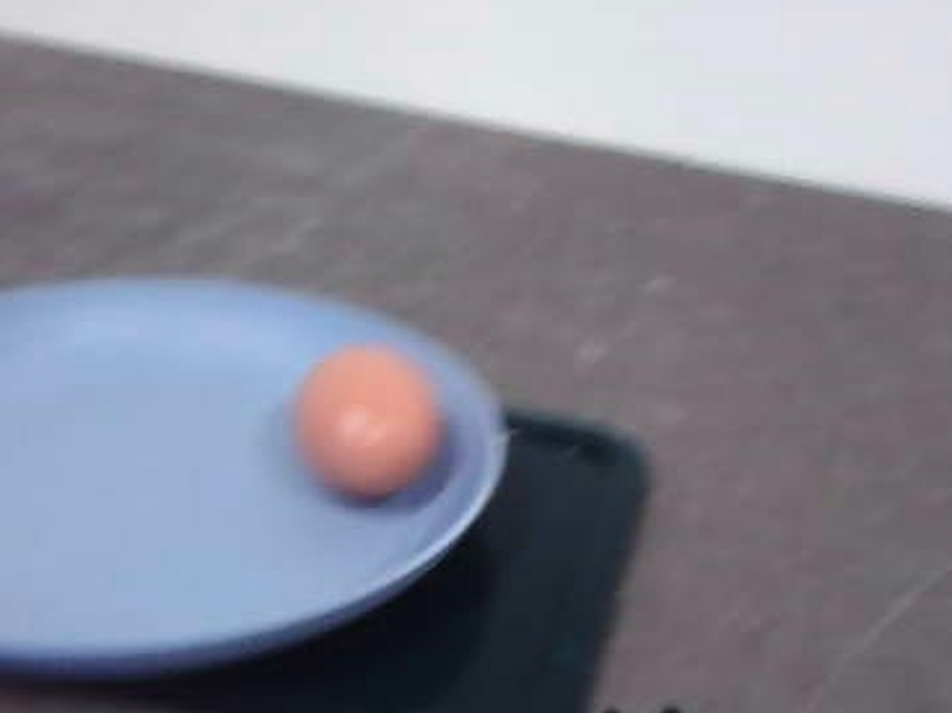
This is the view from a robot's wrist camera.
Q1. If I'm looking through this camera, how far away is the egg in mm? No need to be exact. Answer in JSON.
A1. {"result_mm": 340}

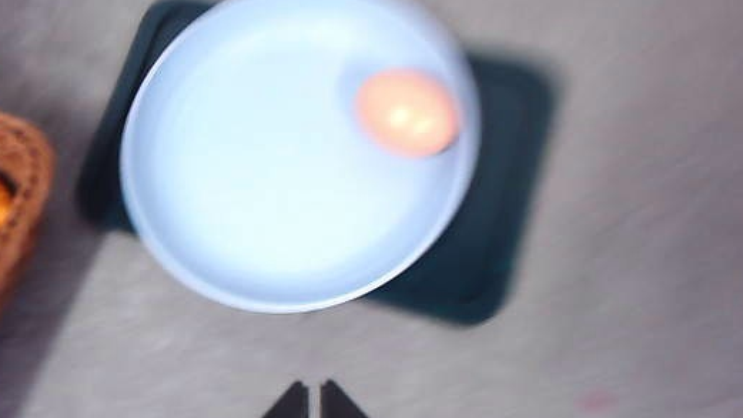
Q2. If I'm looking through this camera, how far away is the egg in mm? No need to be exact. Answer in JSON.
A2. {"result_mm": 342}

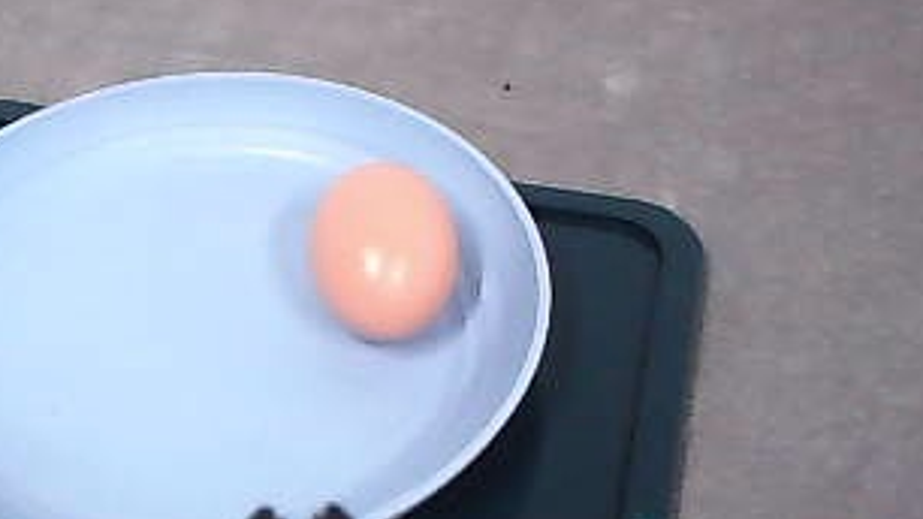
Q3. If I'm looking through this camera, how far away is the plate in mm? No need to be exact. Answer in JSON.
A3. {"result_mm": 401}

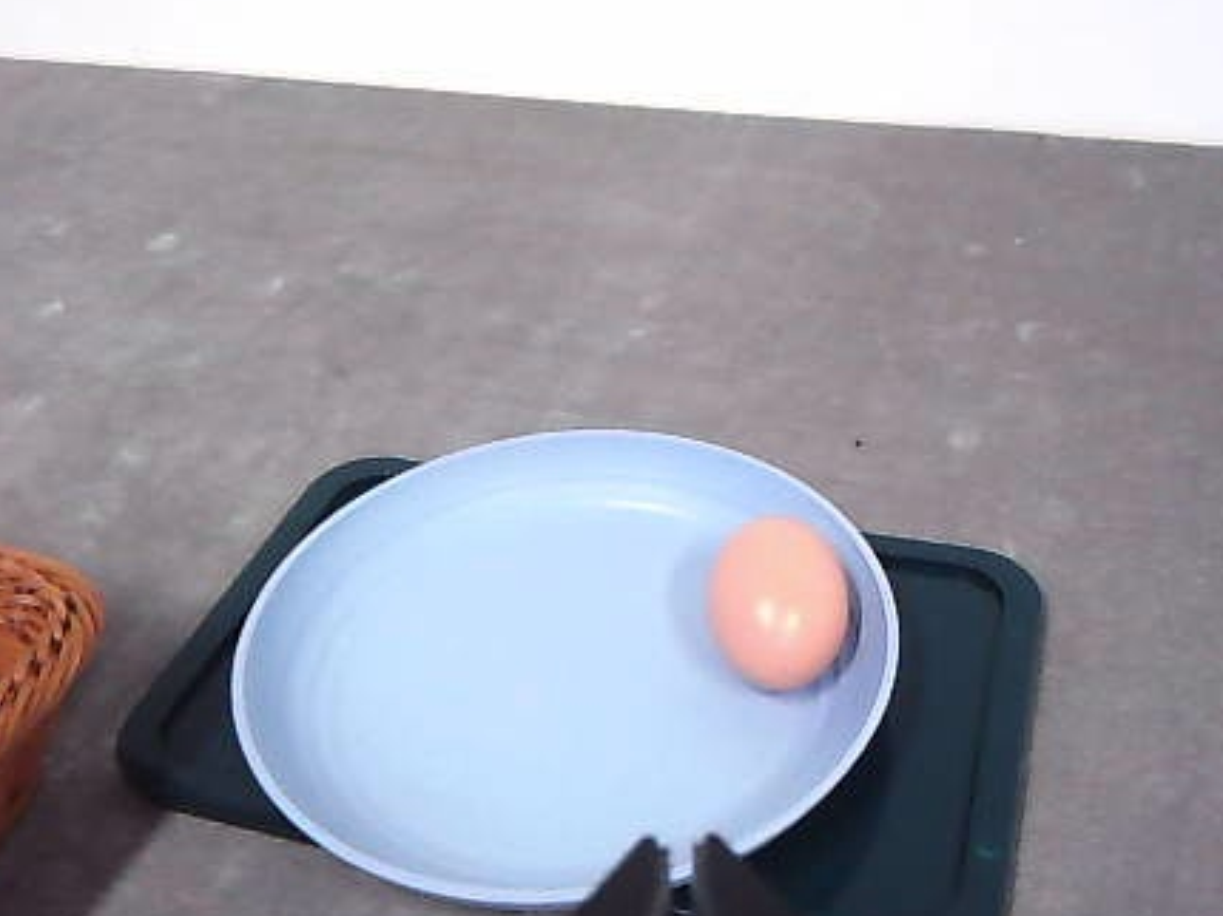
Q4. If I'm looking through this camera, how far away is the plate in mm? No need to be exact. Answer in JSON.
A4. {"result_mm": 403}

